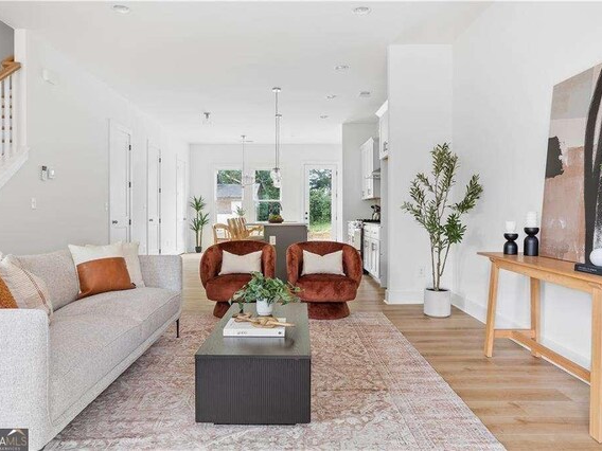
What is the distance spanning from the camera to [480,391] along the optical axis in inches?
108

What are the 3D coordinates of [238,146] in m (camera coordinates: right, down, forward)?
(-1.62, -2.07, 11.75)

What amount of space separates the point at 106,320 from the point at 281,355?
1179mm

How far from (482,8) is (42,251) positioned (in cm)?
511

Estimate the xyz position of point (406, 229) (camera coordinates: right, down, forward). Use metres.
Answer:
(1.24, 0.04, 5.31)

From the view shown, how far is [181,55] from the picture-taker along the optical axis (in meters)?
5.30

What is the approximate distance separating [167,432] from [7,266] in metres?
1.33

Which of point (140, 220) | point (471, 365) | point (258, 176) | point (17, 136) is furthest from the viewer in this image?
point (258, 176)

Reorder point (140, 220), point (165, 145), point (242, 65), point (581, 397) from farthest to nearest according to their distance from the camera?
point (165, 145) > point (140, 220) > point (242, 65) > point (581, 397)

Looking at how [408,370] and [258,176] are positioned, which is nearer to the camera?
[408,370]

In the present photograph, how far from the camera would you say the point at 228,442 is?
2107 mm

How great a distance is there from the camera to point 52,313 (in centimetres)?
274

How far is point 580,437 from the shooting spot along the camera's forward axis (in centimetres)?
217

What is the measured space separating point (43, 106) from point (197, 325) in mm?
2933

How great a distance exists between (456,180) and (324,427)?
12.1 ft

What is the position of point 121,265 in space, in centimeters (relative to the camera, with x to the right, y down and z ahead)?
(-146, 32, 364)

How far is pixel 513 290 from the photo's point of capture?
383 centimetres

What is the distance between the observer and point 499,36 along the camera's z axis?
161 inches

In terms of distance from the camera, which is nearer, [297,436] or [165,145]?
[297,436]

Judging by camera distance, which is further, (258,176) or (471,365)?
(258,176)

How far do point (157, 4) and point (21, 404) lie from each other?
11.6ft

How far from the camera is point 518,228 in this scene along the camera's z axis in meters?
3.76

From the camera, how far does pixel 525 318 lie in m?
3.65
